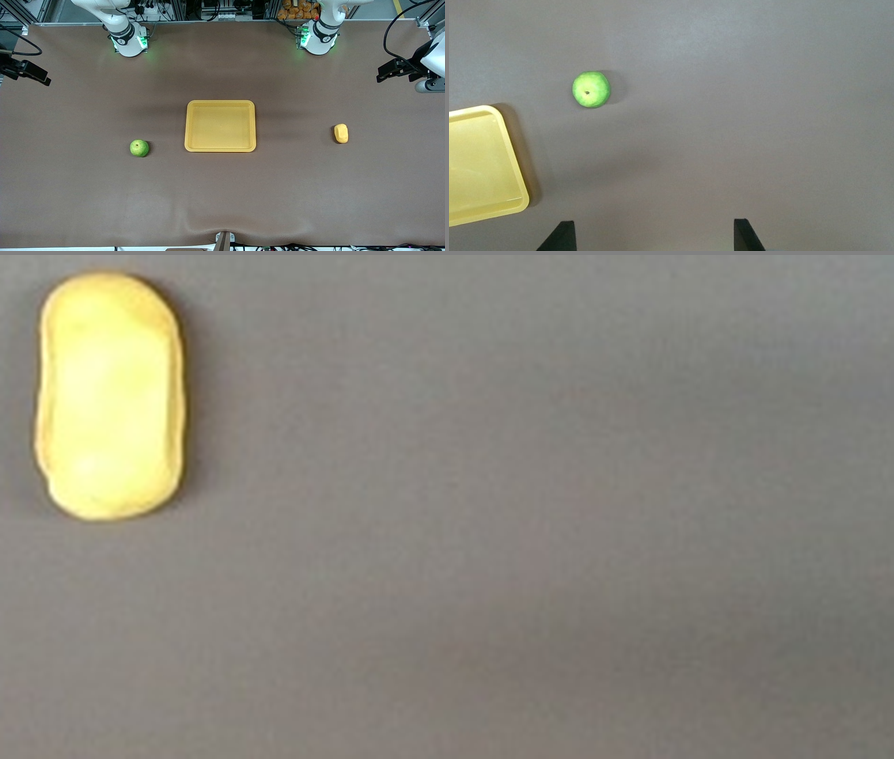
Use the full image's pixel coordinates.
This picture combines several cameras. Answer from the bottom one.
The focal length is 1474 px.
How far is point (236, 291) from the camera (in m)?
0.575
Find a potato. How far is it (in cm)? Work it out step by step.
Location: (108, 394)
Endpoints: (111, 275), (111, 518)
Apparent size = 518 − 275 = 243 px
Actual size ≈ 9.0 cm
Distance from the camera = focal length × actual size ÷ apparent size = 1474 × 9.0 ÷ 243 = 54.6 cm
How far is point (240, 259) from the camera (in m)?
0.571
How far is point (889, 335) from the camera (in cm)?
57.0
